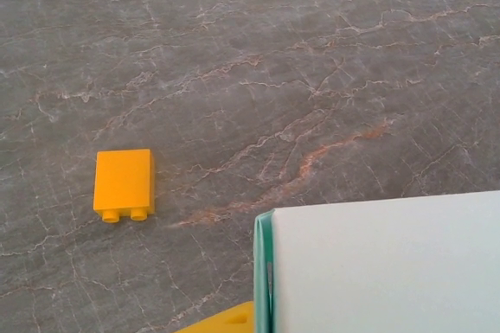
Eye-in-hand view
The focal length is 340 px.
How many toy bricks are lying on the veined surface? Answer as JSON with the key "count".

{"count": 1}

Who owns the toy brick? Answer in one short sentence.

I can't tell from the photo who owns it.

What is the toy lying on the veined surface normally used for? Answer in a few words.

Building things in play

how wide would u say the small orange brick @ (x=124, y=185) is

1.3 inches

